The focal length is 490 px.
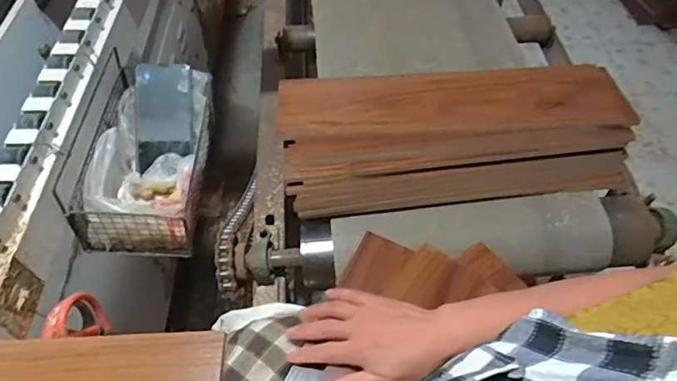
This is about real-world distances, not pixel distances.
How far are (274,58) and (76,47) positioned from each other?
0.493m

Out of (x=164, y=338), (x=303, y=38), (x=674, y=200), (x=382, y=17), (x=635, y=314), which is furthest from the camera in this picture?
(x=674, y=200)

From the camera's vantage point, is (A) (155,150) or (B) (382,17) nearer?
(A) (155,150)

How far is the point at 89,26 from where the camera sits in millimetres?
644

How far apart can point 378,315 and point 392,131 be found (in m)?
0.269

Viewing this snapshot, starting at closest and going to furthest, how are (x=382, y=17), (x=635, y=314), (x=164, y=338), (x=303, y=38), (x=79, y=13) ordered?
(x=635, y=314), (x=164, y=338), (x=79, y=13), (x=303, y=38), (x=382, y=17)

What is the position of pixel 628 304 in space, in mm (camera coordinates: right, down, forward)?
(175, 69, 292)

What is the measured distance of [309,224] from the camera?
71.8 centimetres

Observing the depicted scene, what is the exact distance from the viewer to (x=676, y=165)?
186.4 cm

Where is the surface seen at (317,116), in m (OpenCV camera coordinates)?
(-0.030, -0.106, 0.693)

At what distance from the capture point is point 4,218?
468 millimetres

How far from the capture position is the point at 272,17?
123.4 centimetres

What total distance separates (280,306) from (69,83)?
1.305 ft

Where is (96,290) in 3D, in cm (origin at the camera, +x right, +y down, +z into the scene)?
(-55.2, 22.9, 111.0)

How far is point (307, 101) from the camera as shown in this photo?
708mm

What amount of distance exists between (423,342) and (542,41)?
0.874 metres

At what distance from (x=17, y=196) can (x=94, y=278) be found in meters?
0.683

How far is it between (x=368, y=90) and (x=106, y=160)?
0.371m

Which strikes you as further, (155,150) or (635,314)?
(155,150)

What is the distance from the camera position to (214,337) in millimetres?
365

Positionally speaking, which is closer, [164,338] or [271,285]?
[164,338]

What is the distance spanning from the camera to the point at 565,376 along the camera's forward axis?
278mm

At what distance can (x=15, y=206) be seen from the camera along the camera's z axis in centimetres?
48.2
